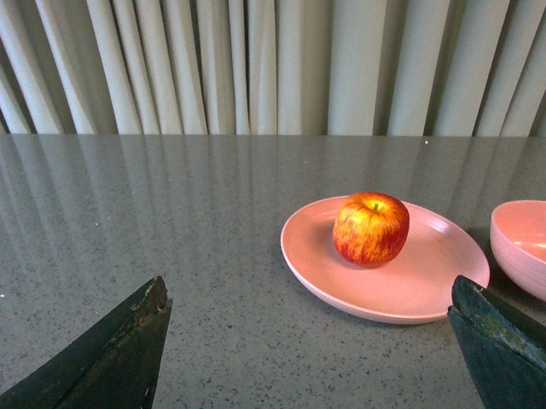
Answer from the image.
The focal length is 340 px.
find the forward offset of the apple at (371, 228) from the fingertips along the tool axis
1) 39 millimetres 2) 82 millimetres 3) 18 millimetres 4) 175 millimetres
4)

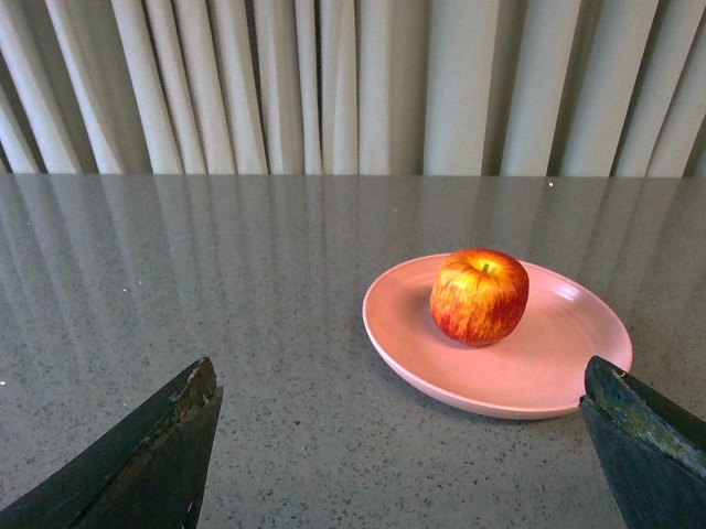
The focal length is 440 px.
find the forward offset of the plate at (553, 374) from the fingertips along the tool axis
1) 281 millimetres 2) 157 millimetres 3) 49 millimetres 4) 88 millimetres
2)

